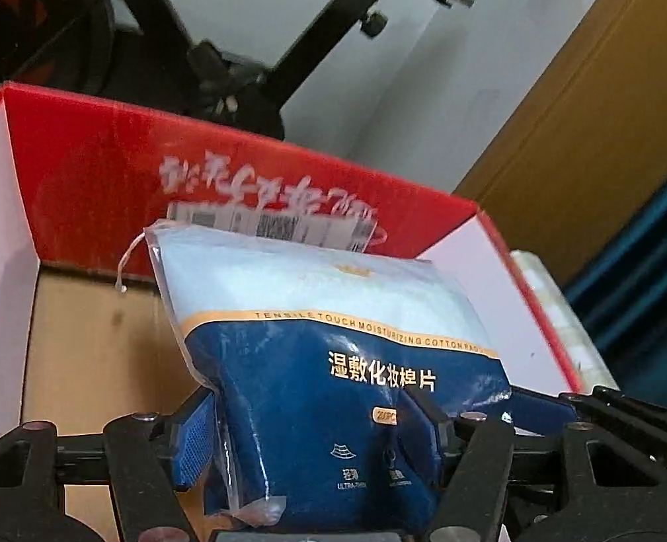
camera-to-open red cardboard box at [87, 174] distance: 230 mm
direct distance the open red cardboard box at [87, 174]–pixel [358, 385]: 176 mm
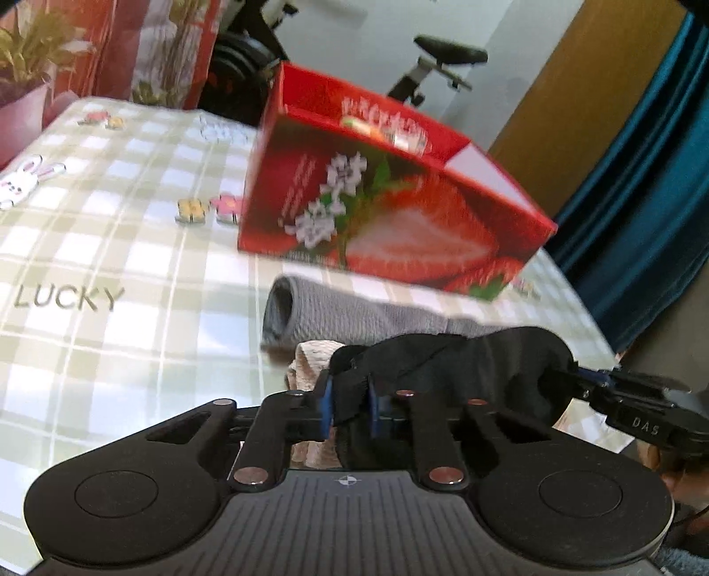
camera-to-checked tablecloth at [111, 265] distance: 203 mm
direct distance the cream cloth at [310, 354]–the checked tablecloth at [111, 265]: 174 mm
